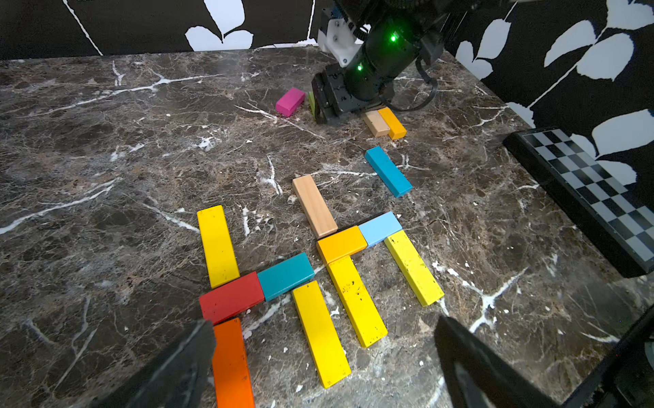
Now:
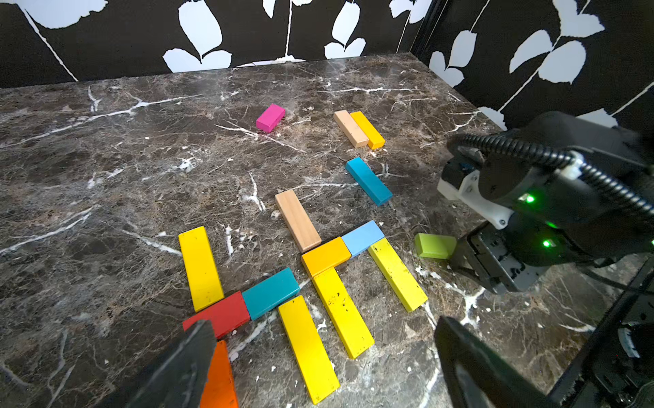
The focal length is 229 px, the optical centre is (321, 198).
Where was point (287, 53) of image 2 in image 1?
[309, 36]
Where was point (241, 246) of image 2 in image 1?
[257, 228]
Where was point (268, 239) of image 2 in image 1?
[284, 223]
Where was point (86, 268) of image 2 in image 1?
[108, 237]
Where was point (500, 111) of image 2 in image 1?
[529, 108]
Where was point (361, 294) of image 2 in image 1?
[375, 284]
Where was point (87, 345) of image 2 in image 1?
[108, 311]
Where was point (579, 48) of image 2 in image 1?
[626, 41]
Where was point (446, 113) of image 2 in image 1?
[471, 106]
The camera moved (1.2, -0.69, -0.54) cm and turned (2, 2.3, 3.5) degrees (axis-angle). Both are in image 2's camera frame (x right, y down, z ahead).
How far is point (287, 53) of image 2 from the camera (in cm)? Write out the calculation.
Same point in image 1: (309, 36)
Lens distortion: small, but non-square pixels can throw off triangulation
Estimated depth ≈ 59.7 cm
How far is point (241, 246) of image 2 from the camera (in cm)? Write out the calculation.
Same point in image 1: (257, 228)
Lens distortion: small
Corrected for the turn = (257, 228) rotated by (-2, -2.3, -3.5) degrees = (249, 241)
Shift in x = 249 − 241 = 8 px, too small to triangulate
Estimated depth ≈ 29.8 cm
